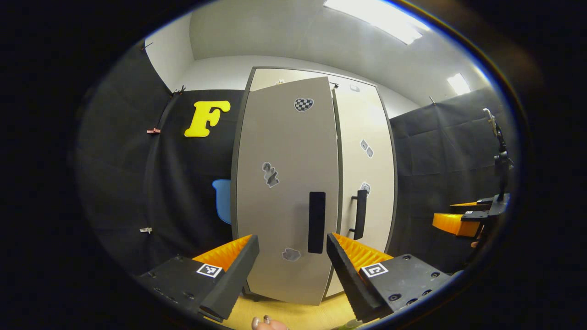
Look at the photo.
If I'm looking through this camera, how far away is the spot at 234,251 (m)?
0.100
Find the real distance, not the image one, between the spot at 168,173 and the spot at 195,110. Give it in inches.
19.5
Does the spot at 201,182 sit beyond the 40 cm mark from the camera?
yes
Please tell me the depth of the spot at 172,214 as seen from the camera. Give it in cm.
63.0
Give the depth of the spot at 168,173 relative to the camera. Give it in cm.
65.3
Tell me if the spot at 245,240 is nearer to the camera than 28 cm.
yes
